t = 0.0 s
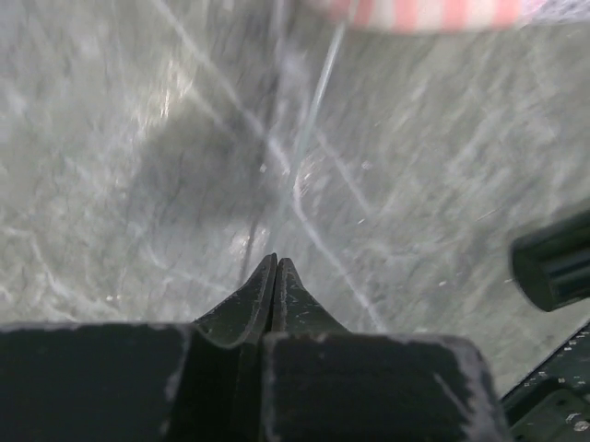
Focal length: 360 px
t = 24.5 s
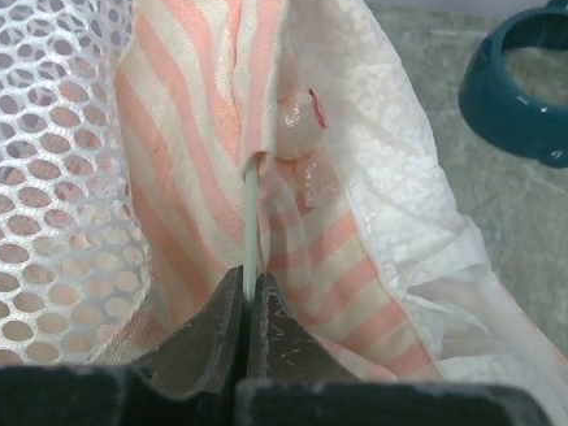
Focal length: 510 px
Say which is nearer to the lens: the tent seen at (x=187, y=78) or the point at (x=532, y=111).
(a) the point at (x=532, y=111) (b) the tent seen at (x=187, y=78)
b
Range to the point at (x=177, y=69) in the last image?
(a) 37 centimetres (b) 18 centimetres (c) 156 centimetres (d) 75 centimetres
b
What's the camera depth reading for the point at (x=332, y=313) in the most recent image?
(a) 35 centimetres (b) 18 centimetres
b
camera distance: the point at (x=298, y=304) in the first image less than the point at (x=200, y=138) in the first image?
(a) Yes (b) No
a
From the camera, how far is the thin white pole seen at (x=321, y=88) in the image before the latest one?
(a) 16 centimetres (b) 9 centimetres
a
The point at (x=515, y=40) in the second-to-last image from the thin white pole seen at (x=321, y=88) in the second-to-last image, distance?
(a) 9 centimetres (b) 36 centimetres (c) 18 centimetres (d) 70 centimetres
a
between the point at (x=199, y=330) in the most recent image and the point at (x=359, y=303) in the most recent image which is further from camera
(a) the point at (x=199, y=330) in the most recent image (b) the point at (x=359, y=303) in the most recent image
b
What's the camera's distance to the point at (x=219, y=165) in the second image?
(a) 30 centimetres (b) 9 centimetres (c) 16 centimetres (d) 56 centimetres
c
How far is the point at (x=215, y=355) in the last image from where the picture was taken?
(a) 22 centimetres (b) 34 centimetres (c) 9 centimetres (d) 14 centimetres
c
